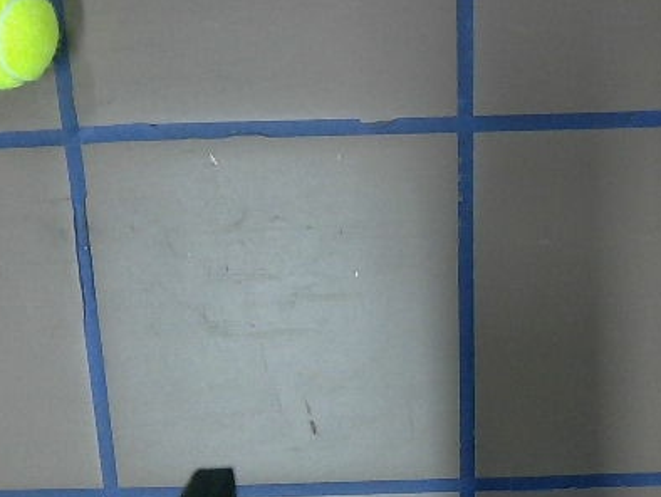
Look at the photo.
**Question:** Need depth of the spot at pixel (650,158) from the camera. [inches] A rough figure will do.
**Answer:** 18 in

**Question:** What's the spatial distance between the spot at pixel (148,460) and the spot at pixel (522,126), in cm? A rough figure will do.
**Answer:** 33 cm

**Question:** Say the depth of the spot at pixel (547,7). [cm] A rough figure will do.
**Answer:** 46 cm

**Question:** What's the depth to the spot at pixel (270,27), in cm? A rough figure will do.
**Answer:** 48 cm

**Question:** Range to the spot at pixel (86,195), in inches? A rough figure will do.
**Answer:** 20 in

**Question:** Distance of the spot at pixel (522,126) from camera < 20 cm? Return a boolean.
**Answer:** False

